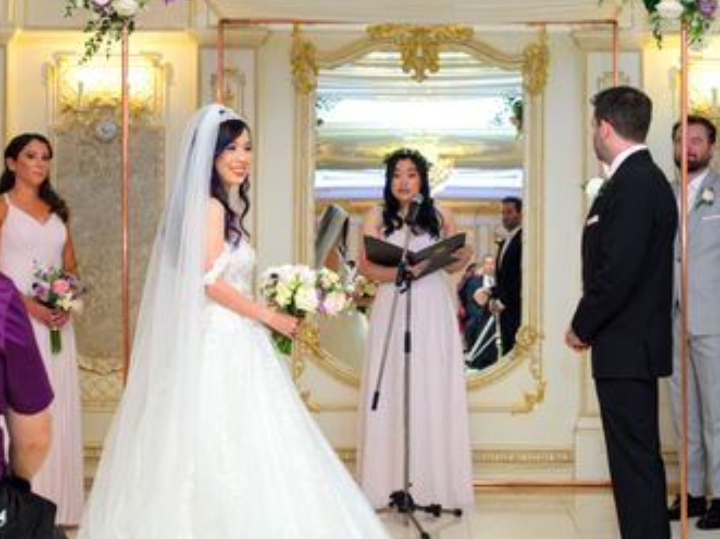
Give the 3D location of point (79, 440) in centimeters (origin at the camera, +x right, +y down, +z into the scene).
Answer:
(-133, 81, 585)

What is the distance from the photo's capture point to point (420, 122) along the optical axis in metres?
7.13

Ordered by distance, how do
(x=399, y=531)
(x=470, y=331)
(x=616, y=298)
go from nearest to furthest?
(x=616, y=298) → (x=399, y=531) → (x=470, y=331)

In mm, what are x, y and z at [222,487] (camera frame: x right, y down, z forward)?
(-464, 742, 4151)

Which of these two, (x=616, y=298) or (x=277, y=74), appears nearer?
(x=616, y=298)

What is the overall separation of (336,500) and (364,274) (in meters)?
2.28

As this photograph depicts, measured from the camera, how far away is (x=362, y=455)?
6.18 metres

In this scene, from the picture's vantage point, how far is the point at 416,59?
715cm

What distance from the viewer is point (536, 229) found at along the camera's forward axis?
707 centimetres

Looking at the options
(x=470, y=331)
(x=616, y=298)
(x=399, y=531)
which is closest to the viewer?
(x=616, y=298)

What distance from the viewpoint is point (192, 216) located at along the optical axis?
4287 mm

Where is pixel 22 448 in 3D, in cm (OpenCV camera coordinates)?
(-73, 39, 267)

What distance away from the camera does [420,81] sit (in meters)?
7.15

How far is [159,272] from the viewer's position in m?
4.37

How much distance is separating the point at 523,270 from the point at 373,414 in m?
1.51

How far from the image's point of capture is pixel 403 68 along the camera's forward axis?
7165mm

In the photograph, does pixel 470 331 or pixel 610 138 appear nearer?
pixel 610 138

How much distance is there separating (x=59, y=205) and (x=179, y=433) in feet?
7.10

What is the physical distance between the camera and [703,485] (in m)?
6.19

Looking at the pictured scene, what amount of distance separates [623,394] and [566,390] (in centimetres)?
296

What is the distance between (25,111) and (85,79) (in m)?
0.41

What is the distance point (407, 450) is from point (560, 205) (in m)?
2.02

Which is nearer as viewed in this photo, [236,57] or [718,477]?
[718,477]
